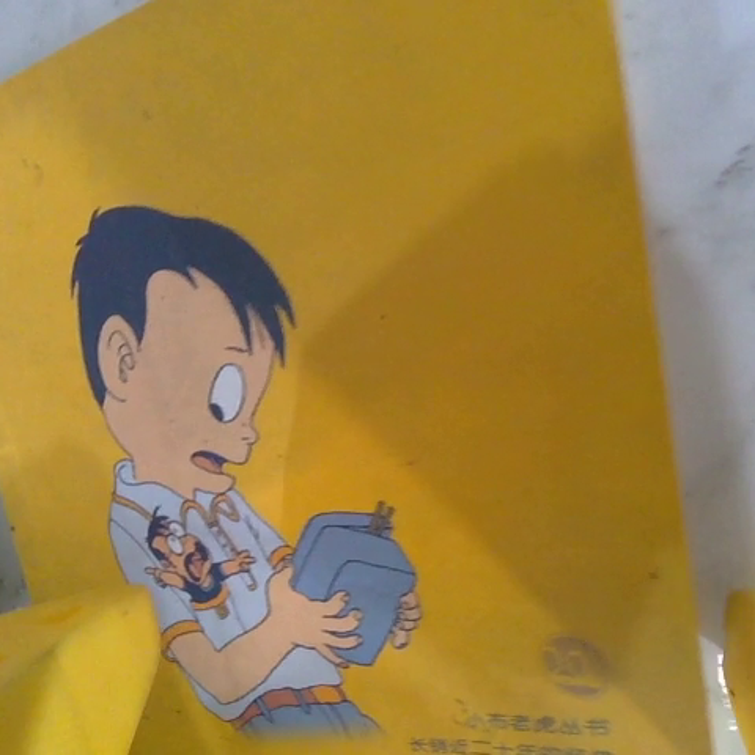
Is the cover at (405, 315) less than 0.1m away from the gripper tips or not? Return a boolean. True
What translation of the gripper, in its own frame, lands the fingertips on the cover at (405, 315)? 0.006m left / 0.039m up / 0.027m forward
